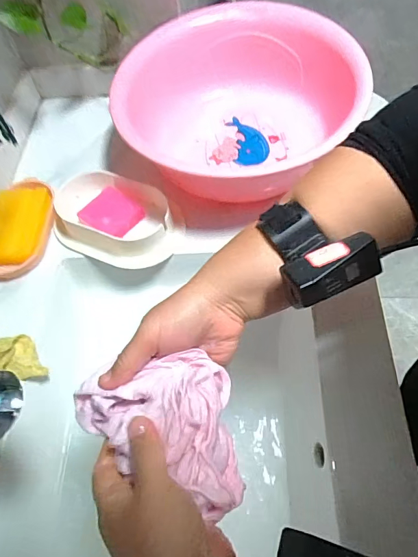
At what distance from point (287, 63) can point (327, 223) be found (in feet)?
1.389

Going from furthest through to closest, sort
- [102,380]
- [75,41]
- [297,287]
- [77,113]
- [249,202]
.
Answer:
[77,113]
[75,41]
[249,202]
[102,380]
[297,287]

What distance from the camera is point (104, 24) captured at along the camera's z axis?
1.934 ft

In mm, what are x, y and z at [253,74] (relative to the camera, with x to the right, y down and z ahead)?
(69, -317, 640)

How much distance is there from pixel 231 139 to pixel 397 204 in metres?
0.354

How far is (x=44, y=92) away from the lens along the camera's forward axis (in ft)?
2.268

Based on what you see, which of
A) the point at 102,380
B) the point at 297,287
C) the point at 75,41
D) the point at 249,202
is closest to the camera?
the point at 297,287

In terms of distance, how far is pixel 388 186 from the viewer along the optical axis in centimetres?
30.7

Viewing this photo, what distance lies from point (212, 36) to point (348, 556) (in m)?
0.637

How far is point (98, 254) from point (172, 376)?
0.807 feet

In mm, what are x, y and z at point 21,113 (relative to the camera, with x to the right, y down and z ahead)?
(-284, -251, 625)

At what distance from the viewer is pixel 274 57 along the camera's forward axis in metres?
0.624

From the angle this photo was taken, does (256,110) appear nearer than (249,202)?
No

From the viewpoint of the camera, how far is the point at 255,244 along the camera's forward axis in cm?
33.1

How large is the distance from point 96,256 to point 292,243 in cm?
29.3

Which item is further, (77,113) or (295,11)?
(77,113)

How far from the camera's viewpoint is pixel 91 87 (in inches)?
27.63

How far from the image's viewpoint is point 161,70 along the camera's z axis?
59.4cm

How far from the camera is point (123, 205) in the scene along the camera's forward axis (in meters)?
0.539

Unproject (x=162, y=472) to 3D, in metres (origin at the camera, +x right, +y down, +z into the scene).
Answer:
(-0.031, 0.131, 0.277)

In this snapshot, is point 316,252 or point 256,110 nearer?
point 316,252

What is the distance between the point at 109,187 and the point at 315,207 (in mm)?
324

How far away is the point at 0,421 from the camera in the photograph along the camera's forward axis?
0.900 feet
